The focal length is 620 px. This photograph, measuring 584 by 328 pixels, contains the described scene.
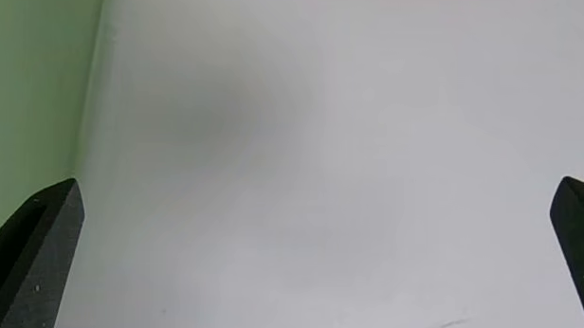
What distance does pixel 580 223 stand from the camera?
0.119 metres

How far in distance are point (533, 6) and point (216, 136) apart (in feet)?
0.632

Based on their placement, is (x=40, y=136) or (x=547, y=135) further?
(x=547, y=135)

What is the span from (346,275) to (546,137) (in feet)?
0.448

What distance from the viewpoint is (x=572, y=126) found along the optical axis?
35.5 cm

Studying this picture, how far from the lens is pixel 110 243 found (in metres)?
0.303

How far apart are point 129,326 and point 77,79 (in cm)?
12.7

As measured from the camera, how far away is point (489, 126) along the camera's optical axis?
346mm

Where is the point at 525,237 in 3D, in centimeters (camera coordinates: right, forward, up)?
(12.7, 34.1, -4.1)

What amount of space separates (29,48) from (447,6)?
0.221 meters

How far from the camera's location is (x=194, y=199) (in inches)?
12.28

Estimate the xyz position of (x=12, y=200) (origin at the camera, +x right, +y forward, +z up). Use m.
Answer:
(-0.137, 0.296, -0.018)

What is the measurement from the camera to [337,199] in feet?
1.067

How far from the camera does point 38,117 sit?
0.997 feet

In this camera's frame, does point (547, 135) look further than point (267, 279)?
Yes

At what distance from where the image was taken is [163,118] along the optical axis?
0.315 meters

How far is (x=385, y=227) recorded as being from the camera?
32.8cm

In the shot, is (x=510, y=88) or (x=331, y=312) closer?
(x=331, y=312)

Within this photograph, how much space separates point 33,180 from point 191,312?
10.2cm

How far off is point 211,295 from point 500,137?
0.178 m

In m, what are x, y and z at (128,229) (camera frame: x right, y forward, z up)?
(-0.082, 0.305, -0.033)
